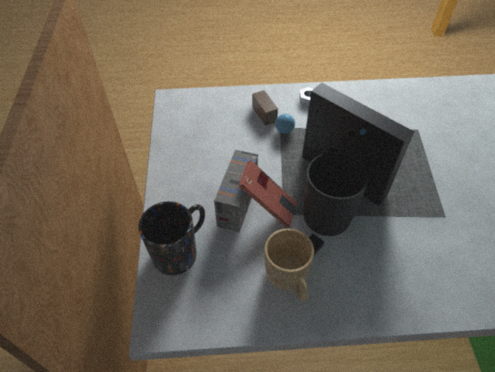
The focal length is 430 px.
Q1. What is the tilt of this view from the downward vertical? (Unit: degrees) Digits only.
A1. 38

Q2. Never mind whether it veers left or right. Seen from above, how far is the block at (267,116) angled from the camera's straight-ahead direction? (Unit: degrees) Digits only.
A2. 25

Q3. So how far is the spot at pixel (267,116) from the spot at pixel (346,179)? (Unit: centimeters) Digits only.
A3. 24.9

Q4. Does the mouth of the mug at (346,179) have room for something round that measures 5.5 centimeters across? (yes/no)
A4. Yes

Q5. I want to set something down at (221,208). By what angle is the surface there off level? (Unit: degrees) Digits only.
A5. 90

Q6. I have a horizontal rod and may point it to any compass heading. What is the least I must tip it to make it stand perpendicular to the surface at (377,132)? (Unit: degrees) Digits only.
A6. 1

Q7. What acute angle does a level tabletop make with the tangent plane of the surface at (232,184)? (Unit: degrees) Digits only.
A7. 0

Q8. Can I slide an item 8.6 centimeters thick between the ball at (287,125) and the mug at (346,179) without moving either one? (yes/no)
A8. Yes

